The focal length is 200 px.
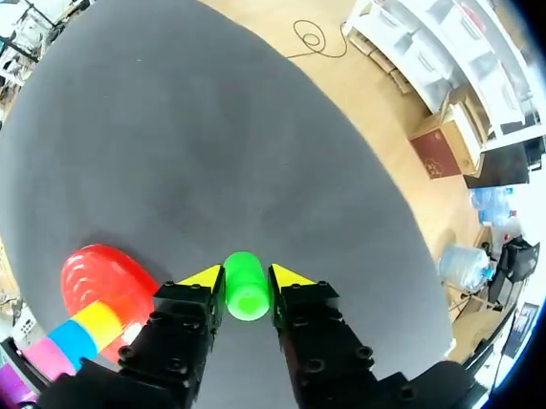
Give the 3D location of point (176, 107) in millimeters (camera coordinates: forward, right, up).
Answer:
(164, -93, 95)

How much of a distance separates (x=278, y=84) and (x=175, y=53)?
0.12 m

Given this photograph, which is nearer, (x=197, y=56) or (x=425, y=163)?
(x=197, y=56)

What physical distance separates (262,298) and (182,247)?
0.355 feet

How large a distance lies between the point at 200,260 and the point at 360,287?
16.4cm

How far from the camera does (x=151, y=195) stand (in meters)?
0.17

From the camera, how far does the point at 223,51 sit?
0.540 feet

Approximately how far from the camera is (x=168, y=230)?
0.17 meters

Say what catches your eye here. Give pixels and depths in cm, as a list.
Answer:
- green cylinder [246,287]: 9.8 cm

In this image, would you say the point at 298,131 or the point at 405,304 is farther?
the point at 405,304

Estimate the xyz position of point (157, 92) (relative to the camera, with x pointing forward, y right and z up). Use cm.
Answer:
(16.1, -11.8, 11.7)

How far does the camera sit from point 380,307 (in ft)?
0.63

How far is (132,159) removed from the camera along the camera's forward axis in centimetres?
16.3

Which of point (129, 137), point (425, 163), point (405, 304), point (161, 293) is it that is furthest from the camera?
point (425, 163)

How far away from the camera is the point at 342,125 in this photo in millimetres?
178

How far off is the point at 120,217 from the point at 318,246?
0.20 meters

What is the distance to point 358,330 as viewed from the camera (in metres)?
0.19

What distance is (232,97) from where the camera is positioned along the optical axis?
0.17m
